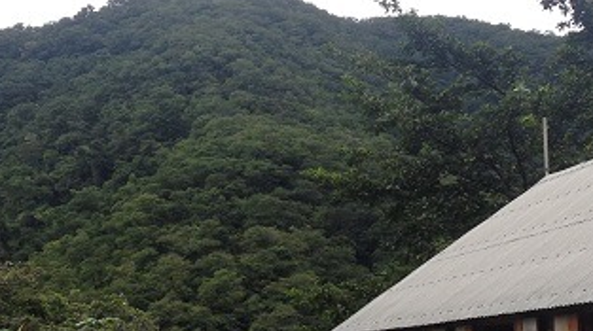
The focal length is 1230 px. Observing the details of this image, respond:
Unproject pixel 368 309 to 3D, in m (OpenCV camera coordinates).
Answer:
(1.09, 2.17, 18.47)

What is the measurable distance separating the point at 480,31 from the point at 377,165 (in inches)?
1591

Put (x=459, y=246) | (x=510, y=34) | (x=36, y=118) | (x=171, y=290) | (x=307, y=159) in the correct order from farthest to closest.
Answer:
(x=510, y=34), (x=36, y=118), (x=307, y=159), (x=171, y=290), (x=459, y=246)

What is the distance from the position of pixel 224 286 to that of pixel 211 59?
25140 millimetres

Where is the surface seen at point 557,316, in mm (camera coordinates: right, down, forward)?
(2437, 1413, 11441)

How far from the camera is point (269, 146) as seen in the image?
45.3 m

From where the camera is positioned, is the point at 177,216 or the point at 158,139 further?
the point at 158,139

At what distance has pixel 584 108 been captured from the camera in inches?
1223

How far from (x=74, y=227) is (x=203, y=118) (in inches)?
360

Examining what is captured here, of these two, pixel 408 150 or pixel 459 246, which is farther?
pixel 408 150

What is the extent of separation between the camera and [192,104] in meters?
53.2

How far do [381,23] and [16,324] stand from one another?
54.7 meters

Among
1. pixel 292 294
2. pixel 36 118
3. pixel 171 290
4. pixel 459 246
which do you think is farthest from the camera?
pixel 36 118

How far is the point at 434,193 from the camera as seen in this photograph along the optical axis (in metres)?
30.2

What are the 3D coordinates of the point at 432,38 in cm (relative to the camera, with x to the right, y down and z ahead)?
(363, -337, 3323)

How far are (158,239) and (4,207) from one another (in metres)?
8.10

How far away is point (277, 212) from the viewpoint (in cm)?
4178

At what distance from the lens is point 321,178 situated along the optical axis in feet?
100

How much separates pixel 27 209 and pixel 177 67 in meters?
16.9

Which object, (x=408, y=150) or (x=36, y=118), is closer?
(x=408, y=150)

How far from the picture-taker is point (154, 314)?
35.7m

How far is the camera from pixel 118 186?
46.5 metres

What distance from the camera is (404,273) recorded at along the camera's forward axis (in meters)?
28.7
